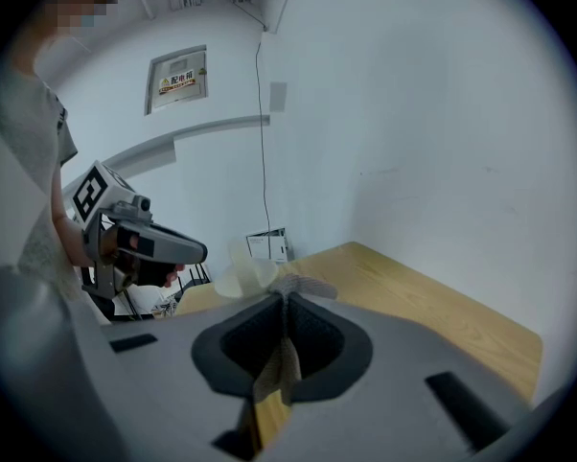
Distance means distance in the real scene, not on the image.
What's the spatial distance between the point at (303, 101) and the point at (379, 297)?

0.820 m.

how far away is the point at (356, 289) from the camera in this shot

0.297 m.

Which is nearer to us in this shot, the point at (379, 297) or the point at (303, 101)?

The point at (379, 297).

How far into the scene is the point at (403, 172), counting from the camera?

0.265 m.

